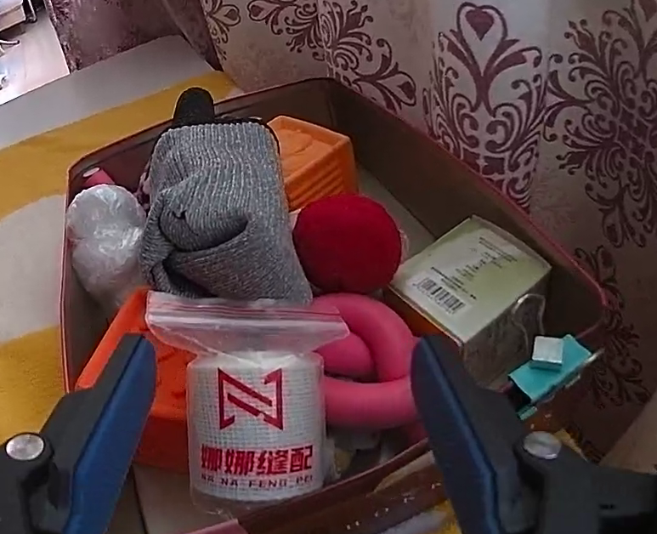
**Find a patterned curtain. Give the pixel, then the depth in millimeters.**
<588, 104>, 250 millimeters

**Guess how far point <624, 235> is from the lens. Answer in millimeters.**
266 millimeters

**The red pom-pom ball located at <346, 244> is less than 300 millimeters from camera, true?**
Yes

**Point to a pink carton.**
I don't see the pink carton anywhere in the frame.

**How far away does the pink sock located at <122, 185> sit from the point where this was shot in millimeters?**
I can't tell, because I don't see any pink sock.

